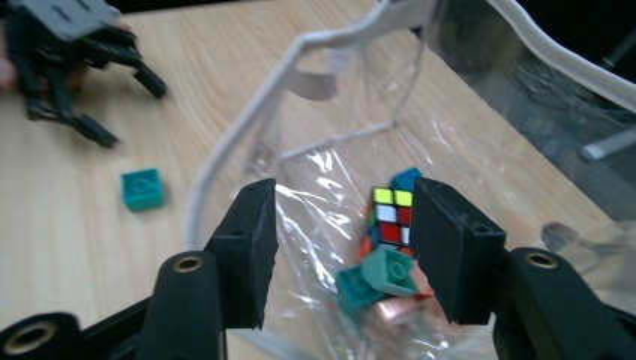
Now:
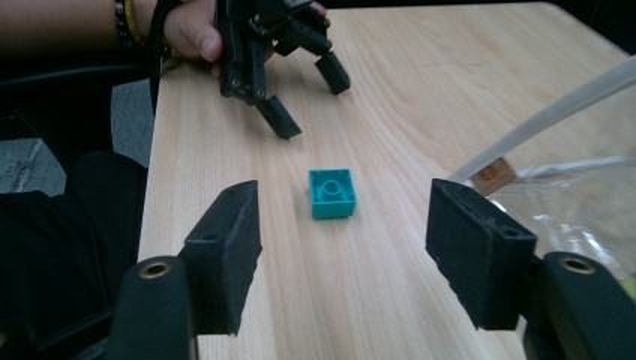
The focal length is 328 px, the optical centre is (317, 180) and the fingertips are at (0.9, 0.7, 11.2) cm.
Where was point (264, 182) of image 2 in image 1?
[89, 188]
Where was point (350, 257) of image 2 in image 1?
[163, 238]
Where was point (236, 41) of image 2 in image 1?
[29, 71]
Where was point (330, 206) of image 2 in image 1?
[140, 200]
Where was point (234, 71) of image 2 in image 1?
[33, 98]
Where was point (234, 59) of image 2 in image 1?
[31, 88]
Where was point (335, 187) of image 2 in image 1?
[145, 184]
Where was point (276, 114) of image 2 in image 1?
[90, 129]
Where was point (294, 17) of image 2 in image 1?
[93, 38]
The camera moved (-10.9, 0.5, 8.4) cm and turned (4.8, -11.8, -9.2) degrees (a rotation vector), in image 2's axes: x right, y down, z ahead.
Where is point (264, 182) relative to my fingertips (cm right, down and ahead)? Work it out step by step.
Same point in image 1: (89, 188)
Lens distortion: small
With the camera's turn undone = (89, 188) rotated by (-4.8, 11.8, 9.2) degrees = (177, 186)
Disparity in x = 177 - 264 = -87 px
Pixels from centre = 177 - 317 = -140 px
Depth = (focal length * move right - pixels from centre * move ahead) / disparity = (328 * (-10.9) - (-140) * 8.4) / (-87) = (-3575.2 - (-1176)) / (-87) = -2399.2 / (-87) = 27.6 cm
Right of the camera = (x - centre x) * depth / focal length = (264 - 317) * 27.6 / 328 = -4.5 cm
Down from the camera = (y - centre y) * depth / focal length = (182 - 180) * 27.6 / 328 = 0.2 cm
From the fingertips = (right, down, depth) - fingertips = (-4.5, 0.2, 27.6) - (0.9, 0.7, 11.2) = (-5.4, -0.5, 16.4) cm
Would closing now pinch that exact spot? no
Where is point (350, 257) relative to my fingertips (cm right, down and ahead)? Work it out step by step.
Same point in image 1: (163, 238)
Lens distortion: small
With the camera's turn undone = (163, 238) rotated by (-4.8, 11.8, 9.2) degrees = (229, 243)
Disparity in x = 229 - 350 = -121 px
Pixels from centre = 229 - 317 = -88 px
Depth = (focal length * move right - pixels from centre * move ahead) / disparity = (328 * (-10.9) - (-88) * 8.4) / (-121) = (-3575.2 - (-739.2)) / (-121) = -2836 / (-121) = 23.4 cm
Right of the camera = (x - centre x) * depth / focal length = (350 - 317) * 23.4 / 328 = 2.4 cm
Down from the camera = (y - centre y) * depth / focal length = (257 - 180) * 23.4 / 328 = 5.5 cm
From the fingertips = (right, down, depth) - fingertips = (2.4, 5.5, 23.4) - (0.9, 0.7, 11.2) = (1.5, 4.8, 12.2) cm
Would closing now pinch that exact spot? no
